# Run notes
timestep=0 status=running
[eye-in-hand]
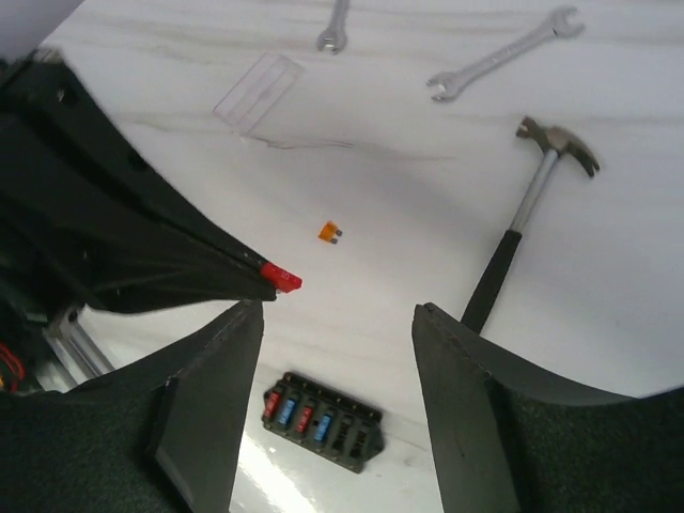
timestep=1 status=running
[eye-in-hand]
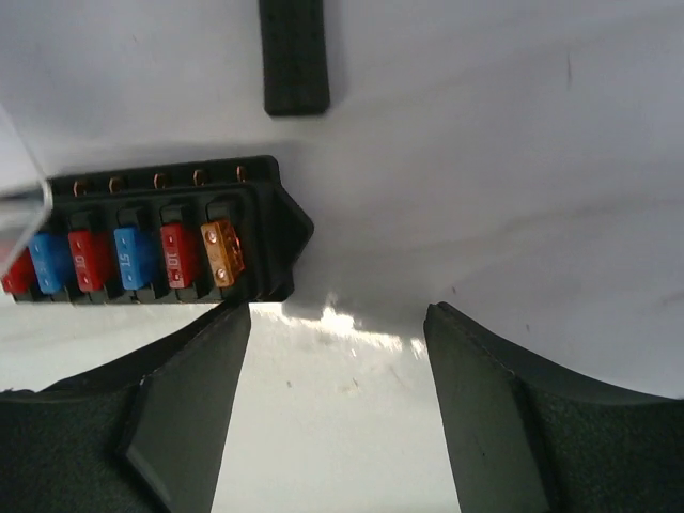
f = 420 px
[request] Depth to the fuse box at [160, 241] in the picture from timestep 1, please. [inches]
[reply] approximately 5.3 inches
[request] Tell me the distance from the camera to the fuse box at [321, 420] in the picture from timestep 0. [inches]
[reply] approximately 13.4 inches
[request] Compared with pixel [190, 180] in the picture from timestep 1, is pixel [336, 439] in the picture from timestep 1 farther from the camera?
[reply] yes
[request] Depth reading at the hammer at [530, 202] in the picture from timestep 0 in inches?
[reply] approximately 14.7 inches
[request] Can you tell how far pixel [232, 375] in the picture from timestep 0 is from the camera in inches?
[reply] approximately 4.3 inches
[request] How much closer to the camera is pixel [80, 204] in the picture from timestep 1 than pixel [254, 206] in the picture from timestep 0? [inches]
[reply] 11.8 inches
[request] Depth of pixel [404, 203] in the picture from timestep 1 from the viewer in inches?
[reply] approximately 5.6 inches
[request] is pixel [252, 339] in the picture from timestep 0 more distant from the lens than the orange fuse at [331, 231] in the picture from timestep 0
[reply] no
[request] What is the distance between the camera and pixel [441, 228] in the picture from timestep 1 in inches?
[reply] approximately 5.6 inches
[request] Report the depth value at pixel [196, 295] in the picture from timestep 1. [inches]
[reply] approximately 5.2 inches
